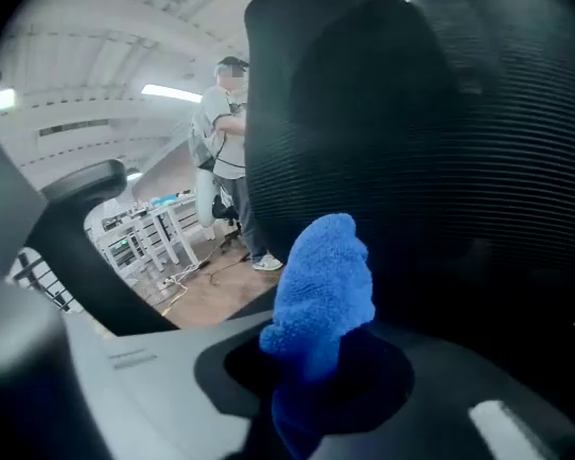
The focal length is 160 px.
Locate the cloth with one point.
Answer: x=325, y=283
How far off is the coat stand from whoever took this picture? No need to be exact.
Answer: Not in view.
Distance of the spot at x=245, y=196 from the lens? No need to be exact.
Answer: 104cm.
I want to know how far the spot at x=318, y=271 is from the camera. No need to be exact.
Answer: 7cm.
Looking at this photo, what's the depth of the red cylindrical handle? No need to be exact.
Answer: Not in this picture.
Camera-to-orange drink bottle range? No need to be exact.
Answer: Not in this picture.
